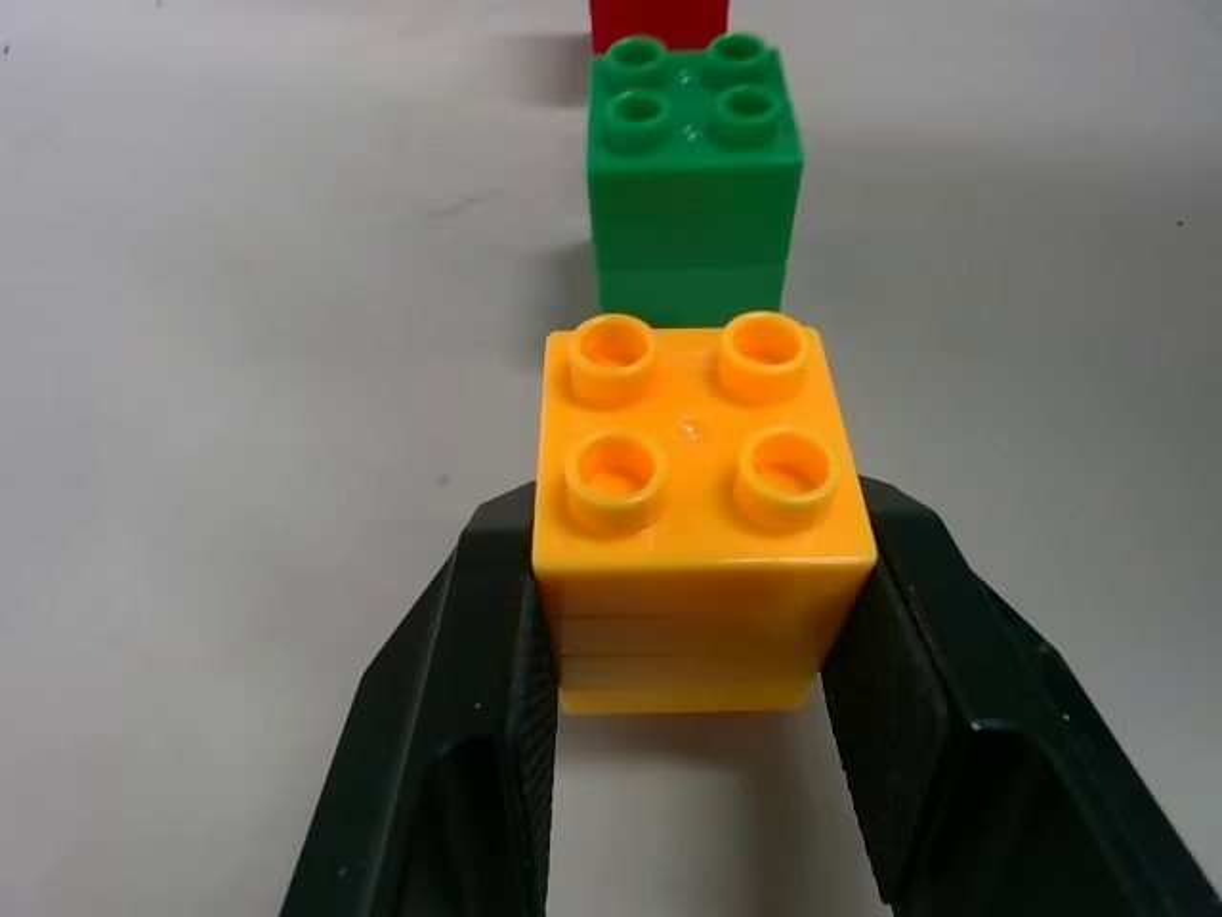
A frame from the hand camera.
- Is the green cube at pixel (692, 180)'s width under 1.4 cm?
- no
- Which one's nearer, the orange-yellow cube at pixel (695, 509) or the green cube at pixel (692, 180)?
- Closer: the orange-yellow cube
